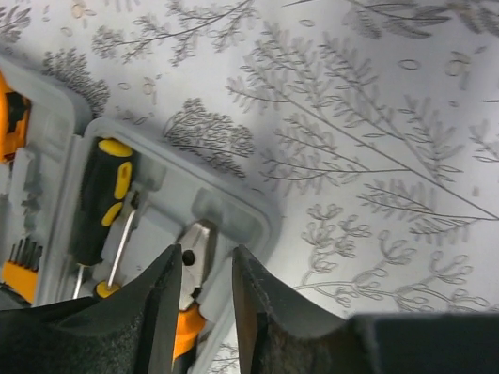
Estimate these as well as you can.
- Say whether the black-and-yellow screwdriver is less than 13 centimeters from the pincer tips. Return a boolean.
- true
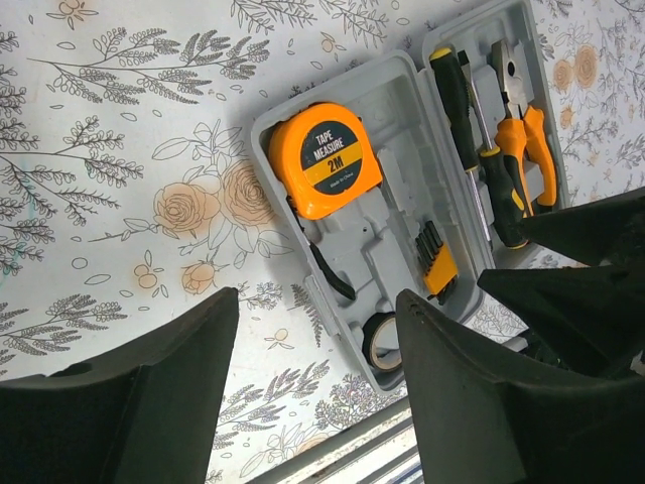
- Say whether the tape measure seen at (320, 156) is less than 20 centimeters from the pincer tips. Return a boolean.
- true
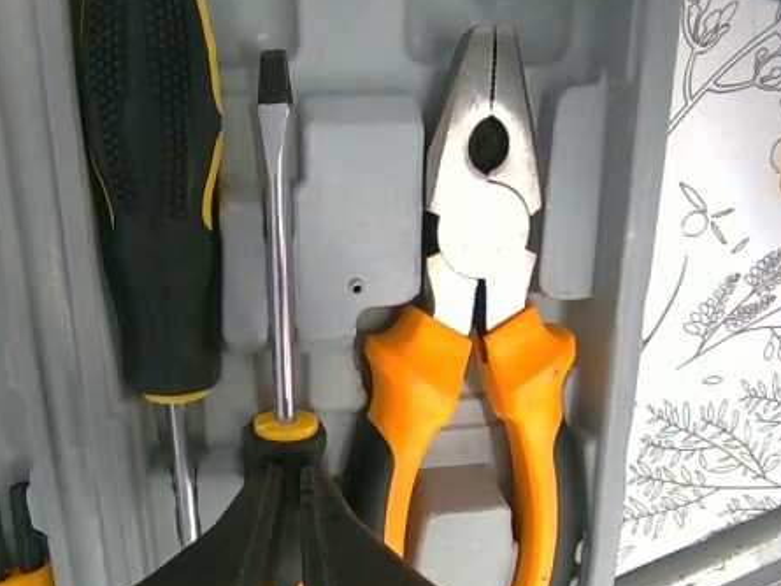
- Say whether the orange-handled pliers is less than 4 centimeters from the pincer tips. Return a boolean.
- false
